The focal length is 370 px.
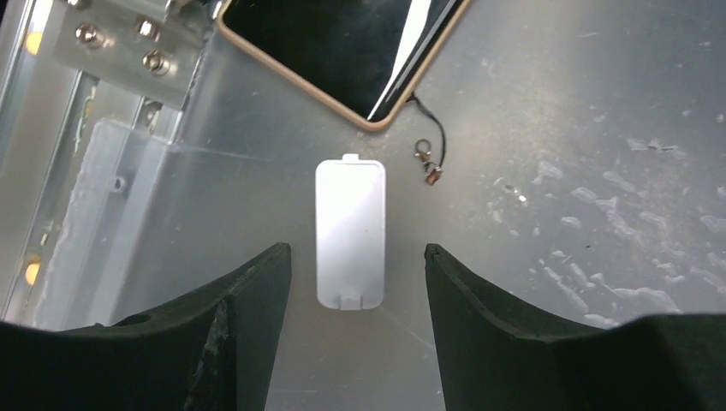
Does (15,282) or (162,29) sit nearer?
(162,29)

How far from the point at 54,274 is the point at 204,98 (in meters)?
0.104

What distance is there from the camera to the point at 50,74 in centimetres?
16.1

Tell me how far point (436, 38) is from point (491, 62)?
0.026 m

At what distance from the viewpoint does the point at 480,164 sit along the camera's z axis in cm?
15.1

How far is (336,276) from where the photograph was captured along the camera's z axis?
6.11 inches

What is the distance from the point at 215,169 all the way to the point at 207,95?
3.1 centimetres

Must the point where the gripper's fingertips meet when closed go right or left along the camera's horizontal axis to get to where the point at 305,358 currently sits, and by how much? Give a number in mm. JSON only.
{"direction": "left", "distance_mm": 22}

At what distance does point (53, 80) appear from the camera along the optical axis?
161 mm

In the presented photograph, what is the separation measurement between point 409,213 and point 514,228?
4.3 centimetres

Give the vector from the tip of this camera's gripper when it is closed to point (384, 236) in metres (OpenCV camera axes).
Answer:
(0.012, -0.005, 0.005)

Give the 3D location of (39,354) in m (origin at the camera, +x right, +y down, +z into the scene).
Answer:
(-0.036, 0.016, 0.040)

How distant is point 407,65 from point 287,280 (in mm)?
94

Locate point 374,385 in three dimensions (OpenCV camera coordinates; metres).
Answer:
(0.002, 0.079, 0.160)

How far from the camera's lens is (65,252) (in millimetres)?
163

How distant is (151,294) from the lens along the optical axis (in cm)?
16.2

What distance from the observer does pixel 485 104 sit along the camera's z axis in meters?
0.150

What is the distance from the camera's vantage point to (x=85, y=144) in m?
0.161

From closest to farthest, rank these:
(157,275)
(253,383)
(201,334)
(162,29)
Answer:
(201,334) < (253,383) < (162,29) < (157,275)

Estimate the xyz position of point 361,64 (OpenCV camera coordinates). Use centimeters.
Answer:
(-0.3, -5.3, 14.1)

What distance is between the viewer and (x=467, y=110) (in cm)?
15.0

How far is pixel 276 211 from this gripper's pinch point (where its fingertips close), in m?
0.038

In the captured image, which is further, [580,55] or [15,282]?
[15,282]

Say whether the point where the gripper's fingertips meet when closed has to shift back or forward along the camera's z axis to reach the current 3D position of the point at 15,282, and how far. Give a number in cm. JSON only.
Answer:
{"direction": "forward", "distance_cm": 2.0}

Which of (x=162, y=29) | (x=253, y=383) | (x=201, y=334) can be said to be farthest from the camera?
(x=162, y=29)

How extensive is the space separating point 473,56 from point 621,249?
0.327 feet
